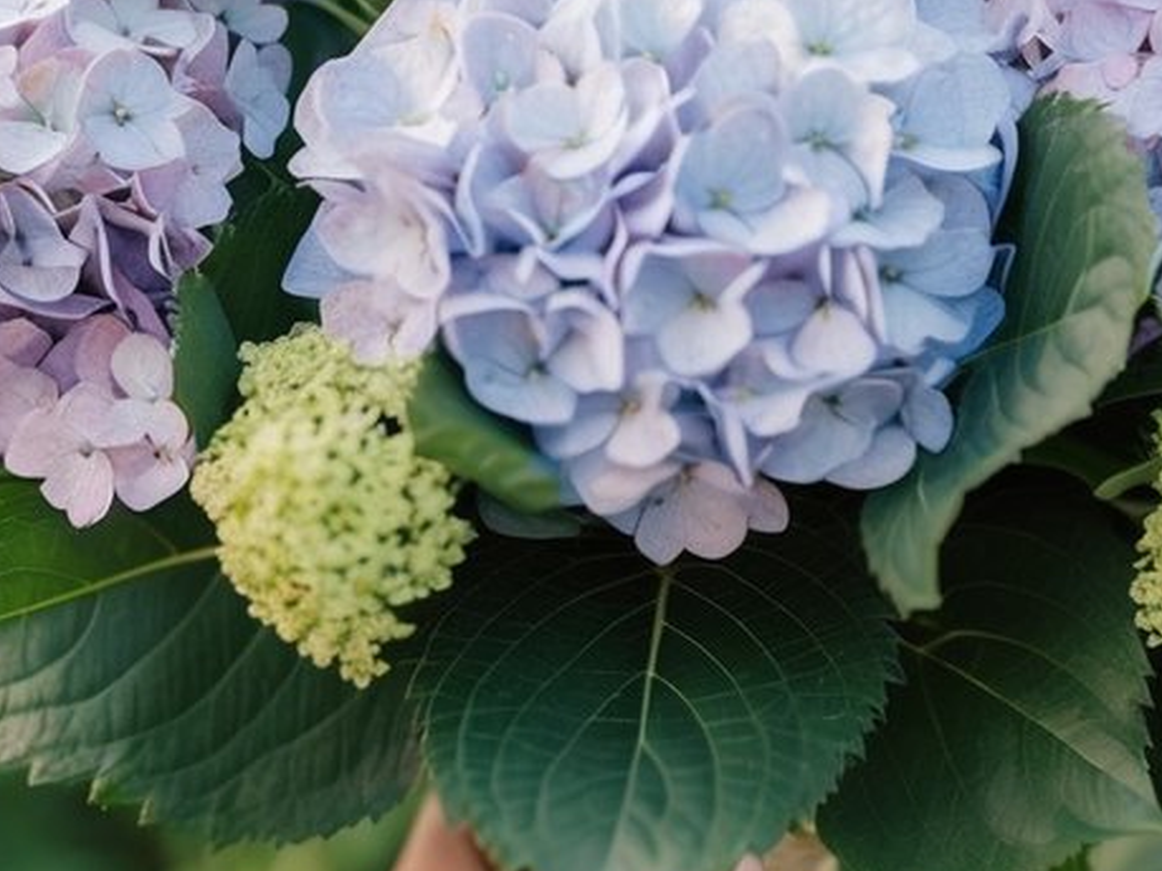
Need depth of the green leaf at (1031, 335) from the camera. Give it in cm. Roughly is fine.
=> approximately 98 cm
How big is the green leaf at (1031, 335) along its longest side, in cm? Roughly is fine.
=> approximately 11 cm
